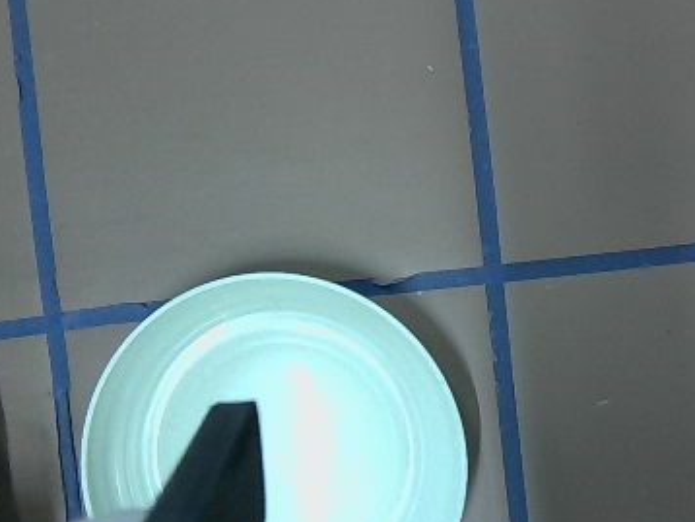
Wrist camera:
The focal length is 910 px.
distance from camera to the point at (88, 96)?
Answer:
Maybe 50.6cm.
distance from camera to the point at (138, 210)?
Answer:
Maybe 50.5cm.
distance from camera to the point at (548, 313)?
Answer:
Maybe 47.2cm.
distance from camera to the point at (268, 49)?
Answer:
Maybe 48.7cm.
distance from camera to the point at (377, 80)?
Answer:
Maybe 47.9cm.
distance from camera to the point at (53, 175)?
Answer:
Maybe 51.2cm.
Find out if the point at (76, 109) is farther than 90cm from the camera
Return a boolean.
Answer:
false
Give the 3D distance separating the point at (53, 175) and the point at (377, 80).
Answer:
Around 18.3cm, point to point.
